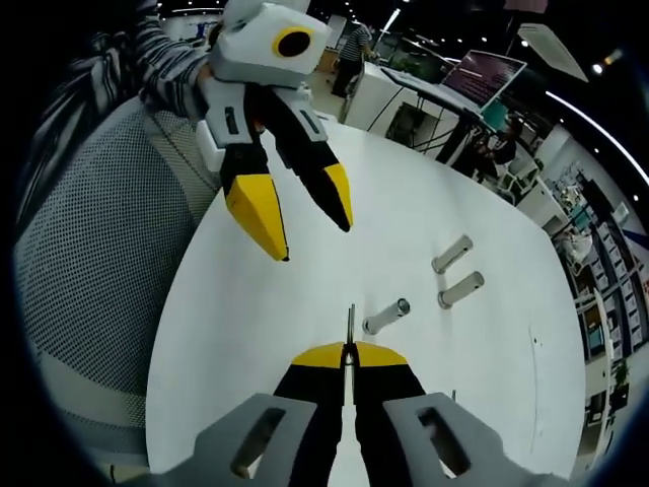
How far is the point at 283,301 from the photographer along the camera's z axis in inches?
7.60

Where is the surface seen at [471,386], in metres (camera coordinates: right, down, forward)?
(0.164, 0.170, 0.187)

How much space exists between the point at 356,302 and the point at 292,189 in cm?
17.1

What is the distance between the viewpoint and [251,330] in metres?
0.169

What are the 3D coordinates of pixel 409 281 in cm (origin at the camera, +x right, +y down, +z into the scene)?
(8.6, 4.0, 24.9)

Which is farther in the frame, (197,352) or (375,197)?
(375,197)

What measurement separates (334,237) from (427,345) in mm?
165

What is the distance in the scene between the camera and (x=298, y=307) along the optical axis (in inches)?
7.64

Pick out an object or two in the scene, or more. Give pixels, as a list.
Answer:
- cotter pin (351,326)

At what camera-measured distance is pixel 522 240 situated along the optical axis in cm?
45.5

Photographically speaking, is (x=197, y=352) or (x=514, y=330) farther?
(x=514, y=330)

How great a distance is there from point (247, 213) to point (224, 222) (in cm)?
14.9

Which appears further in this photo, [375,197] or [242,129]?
[375,197]

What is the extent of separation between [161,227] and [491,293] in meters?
0.479

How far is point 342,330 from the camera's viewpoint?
193mm

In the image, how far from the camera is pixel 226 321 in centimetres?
16.6

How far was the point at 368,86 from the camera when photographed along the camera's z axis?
1421 mm

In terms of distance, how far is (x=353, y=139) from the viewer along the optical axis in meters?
0.418
